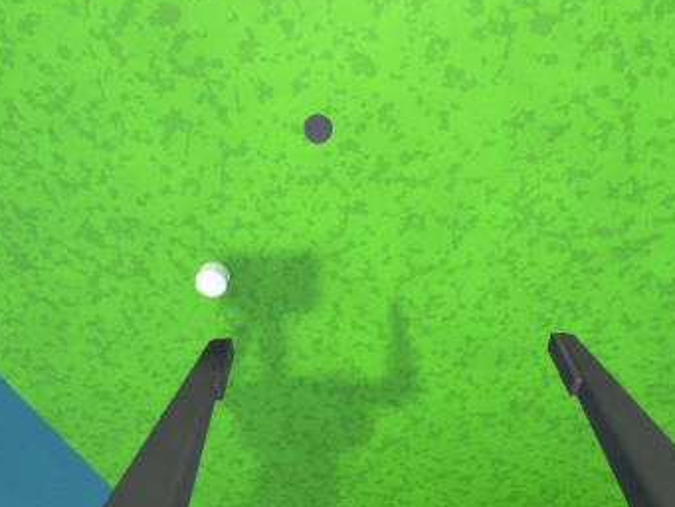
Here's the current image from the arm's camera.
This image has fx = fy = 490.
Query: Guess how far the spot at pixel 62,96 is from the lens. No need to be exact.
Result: 38 cm
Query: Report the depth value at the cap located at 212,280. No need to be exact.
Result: 45 cm
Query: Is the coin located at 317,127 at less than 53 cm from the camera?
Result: yes
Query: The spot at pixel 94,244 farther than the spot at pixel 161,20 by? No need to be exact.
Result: 10 cm
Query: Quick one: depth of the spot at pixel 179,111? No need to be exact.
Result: 38 cm
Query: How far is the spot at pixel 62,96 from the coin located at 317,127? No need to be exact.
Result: 20 cm
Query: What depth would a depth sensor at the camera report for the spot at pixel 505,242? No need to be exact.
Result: 44 cm
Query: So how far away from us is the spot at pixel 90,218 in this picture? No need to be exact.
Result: 44 cm
